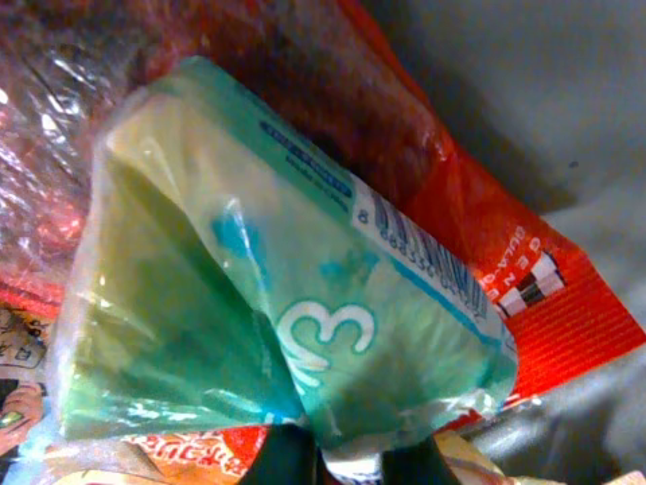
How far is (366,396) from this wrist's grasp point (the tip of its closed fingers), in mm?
28

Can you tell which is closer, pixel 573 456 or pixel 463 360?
pixel 463 360

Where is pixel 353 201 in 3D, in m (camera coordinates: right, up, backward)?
(0.005, 0.006, -0.066)

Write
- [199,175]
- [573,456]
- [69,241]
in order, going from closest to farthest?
[199,175] < [69,241] < [573,456]

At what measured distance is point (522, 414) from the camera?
155 millimetres

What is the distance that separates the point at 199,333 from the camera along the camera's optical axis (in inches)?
2.66

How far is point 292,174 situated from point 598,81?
2.91 inches

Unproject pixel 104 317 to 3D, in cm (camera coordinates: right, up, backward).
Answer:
(-3.2, -1.1, -6.5)

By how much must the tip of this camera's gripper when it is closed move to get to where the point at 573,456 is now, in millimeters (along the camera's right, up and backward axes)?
(86, -44, -57)

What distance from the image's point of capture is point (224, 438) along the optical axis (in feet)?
0.436

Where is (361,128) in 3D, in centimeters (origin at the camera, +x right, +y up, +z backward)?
(0.7, 2.0, -7.6)

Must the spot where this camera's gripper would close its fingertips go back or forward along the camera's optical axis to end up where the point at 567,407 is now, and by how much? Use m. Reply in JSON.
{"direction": "forward", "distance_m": 0.055}

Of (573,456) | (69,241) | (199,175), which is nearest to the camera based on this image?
(199,175)

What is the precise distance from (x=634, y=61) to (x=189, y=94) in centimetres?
9.0

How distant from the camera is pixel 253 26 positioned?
6.8cm

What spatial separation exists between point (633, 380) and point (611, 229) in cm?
6.5

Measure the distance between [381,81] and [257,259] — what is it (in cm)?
3.7

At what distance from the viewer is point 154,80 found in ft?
0.224

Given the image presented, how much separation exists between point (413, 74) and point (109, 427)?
0.087 metres

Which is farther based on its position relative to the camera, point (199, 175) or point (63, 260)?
point (63, 260)

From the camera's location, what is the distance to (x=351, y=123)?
7.5 centimetres

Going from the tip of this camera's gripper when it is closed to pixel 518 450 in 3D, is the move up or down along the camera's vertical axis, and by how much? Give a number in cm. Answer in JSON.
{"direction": "down", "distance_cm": 4.5}

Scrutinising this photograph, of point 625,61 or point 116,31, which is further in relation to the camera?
point 625,61

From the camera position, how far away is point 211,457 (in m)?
0.136

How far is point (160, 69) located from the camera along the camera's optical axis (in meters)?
0.068

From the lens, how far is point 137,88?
2.70 inches

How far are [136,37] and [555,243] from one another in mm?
90
